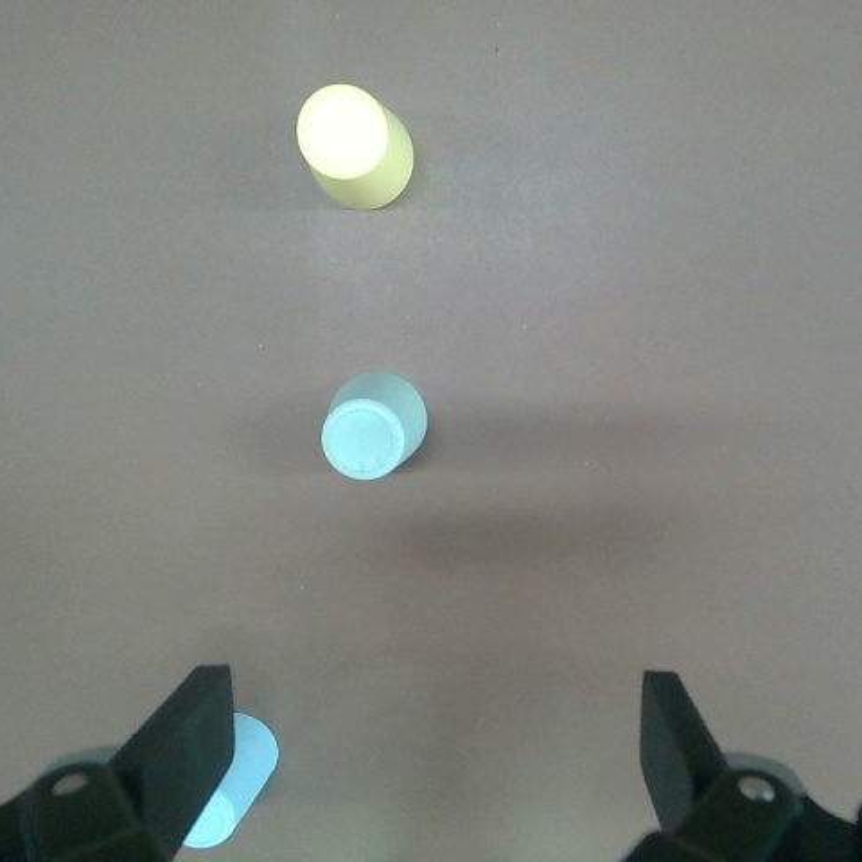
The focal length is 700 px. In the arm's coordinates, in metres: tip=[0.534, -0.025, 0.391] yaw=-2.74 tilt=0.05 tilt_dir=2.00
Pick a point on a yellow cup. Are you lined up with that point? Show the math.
Yellow cup: pixel (354, 144)
Going straight down, the gripper lands at: (470, 426)
Error right in the image ≈ -0.069 m
Error up in the image ≈ 0.193 m
Image right, in the arm's axes = (cos(yaw), sin(yaw)) = (cos(-2.74), sin(-2.74)) = (-0.920, -0.391)
Image up, in the arm's axes = (-sin(yaw), cos(yaw)) = (0.391, -0.920)
Move = error right × image right + error up × image up = -0.069 × (-0.920, -0.391) + 0.193 × (0.391, -0.920) = (0.139, -0.151) m
Goal = tip + move = (0.534, -0.025) + (0.139, -0.151) = (0.673, -0.176) m
Distance to move = √(0.139² + (-0.151)²) = 0.205 m
Lined up (within 0.02 m)? 0.205 ≥ 0.02, so no
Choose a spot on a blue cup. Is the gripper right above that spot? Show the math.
Blue cup: pixel (379, 421)
Going straight down, the gripper lands at: (470, 426)
Error right in the image ≈ -0.059 m
Error up in the image ≈ 0.017 m
Image right, in the arm's axes = (cos(yaw), sin(yaw)) = (cos(-2.74), sin(-2.74)) = (-0.920, -0.391)
Image up, in the arm's axes = (-sin(yaw), cos(yaw)) = (0.391, -0.920)
Move = error right × image right + error up × image up = -0.059 × (-0.920, -0.391) + 0.017 × (0.391, -0.920) = (0.061, 0.007) m
Goal = tip + move = (0.534, -0.025) + (0.061, 0.007) = (0.595, -0.018) m
Distance to move = √(0.061² + 0.007²) = 0.061 m
Lined up (within 0.02 m)? 0.061 ≥ 0.02, so no
